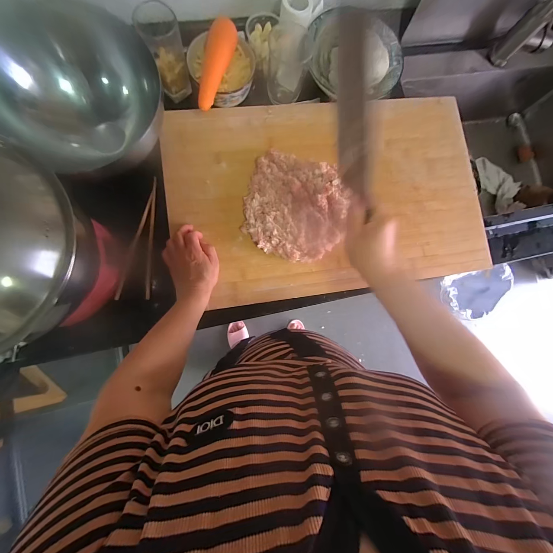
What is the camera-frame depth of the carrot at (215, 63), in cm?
45.3
